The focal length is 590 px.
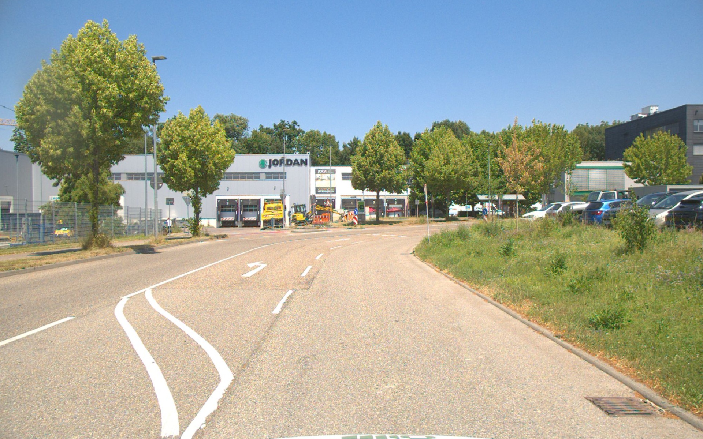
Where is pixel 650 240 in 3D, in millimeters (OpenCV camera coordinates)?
(7265, 569, 14655)

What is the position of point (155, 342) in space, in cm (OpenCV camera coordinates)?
(-240, 144, 702)

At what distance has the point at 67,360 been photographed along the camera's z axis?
20.2ft

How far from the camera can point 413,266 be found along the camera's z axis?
18170 mm

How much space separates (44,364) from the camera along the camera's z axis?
19.6 feet

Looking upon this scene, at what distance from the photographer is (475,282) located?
42.0 ft

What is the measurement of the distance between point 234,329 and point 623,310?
510cm

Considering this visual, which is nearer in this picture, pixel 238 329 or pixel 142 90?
pixel 238 329

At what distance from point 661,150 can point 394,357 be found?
6332 centimetres

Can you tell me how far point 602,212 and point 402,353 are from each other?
21479 millimetres

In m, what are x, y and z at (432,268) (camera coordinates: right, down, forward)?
(2.22, 1.49, 17.51)

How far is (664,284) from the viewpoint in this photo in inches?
365

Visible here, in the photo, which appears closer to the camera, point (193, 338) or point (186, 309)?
point (193, 338)

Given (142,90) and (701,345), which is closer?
(701,345)

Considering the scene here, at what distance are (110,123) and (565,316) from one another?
17486 millimetres

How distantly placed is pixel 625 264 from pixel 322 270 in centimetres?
801

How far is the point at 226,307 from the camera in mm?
9770

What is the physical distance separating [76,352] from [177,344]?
107cm

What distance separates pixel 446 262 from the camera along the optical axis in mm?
17310

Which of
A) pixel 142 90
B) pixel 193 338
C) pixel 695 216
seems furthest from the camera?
pixel 142 90

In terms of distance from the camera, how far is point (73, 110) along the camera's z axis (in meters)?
18.6

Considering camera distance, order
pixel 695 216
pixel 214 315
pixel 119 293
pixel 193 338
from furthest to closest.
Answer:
1. pixel 695 216
2. pixel 119 293
3. pixel 214 315
4. pixel 193 338

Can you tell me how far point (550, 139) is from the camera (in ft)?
184
